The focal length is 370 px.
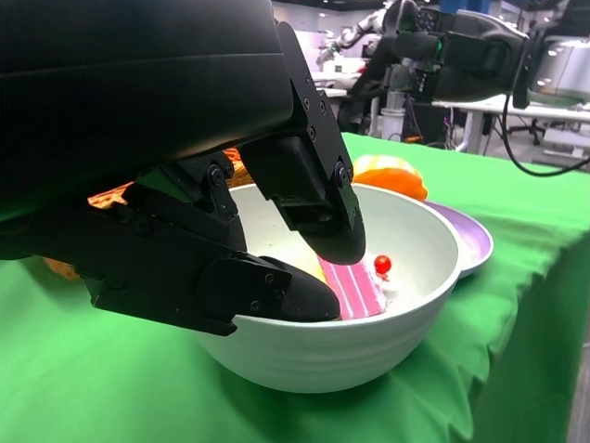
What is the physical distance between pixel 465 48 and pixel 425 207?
217 millimetres

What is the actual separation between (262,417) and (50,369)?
6.21 inches

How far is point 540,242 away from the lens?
42.9 centimetres

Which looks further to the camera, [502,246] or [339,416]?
[502,246]

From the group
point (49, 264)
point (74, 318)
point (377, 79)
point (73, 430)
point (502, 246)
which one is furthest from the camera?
point (377, 79)

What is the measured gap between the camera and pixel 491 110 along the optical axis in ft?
5.355

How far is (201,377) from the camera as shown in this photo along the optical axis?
253mm

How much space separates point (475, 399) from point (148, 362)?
23.1cm

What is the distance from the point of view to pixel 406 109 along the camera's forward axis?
2.863 meters

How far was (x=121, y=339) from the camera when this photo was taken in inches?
11.27

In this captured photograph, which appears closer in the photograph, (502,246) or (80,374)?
(80,374)

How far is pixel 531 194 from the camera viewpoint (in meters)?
0.583

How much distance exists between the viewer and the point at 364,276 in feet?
0.903

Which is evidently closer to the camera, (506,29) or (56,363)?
(56,363)

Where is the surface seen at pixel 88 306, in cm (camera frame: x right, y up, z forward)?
(-18.1, -7.4, 32.1)

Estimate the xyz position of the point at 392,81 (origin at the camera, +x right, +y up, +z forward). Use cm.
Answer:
(11.1, 15.9, 41.2)

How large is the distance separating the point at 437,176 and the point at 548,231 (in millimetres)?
228

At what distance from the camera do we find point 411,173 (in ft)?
1.318

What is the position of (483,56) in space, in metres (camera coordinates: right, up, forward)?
(0.200, 0.175, 0.378)

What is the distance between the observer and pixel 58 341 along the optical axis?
0.281 metres

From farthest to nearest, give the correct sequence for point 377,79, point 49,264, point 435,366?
1. point 377,79
2. point 49,264
3. point 435,366

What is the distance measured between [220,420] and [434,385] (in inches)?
5.57

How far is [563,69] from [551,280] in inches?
8.65
